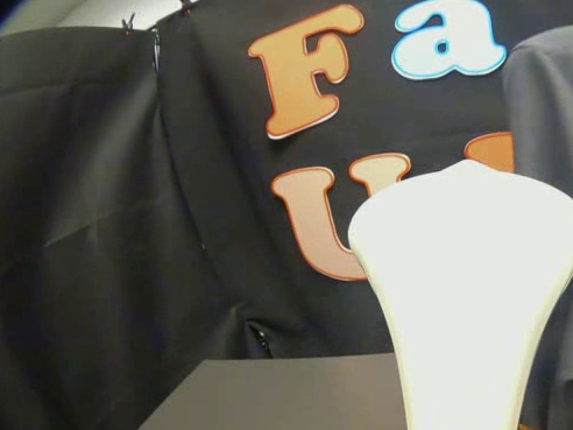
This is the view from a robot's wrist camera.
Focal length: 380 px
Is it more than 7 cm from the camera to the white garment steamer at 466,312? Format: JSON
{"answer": true}

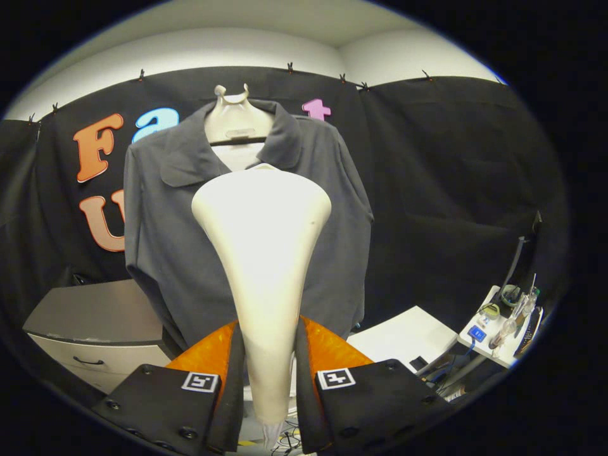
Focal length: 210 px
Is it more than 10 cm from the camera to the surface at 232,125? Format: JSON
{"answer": true}

